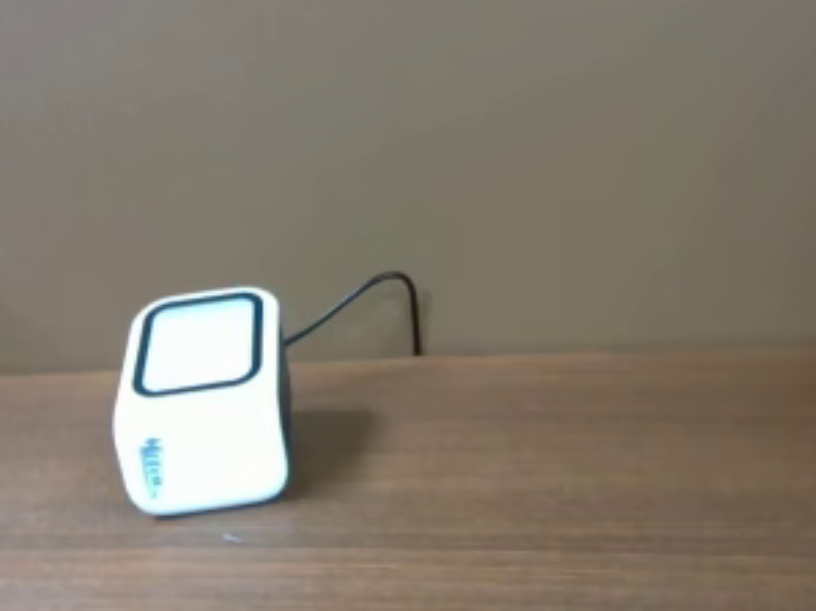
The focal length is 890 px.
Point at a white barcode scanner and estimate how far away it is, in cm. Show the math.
Location: (198, 417)
Endpoints: (116, 410), (287, 393)
Apparent size = sqrt((287 - 116)^2 + (410 - 393)^2) = 172 px
Real size: about 9.3 cm
Distance = focal length * real size / apparent size = 890 * 9.3 / 172 = 48.1 cm
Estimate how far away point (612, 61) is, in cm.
54.3
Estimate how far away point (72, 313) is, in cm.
67.5
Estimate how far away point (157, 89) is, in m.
0.588
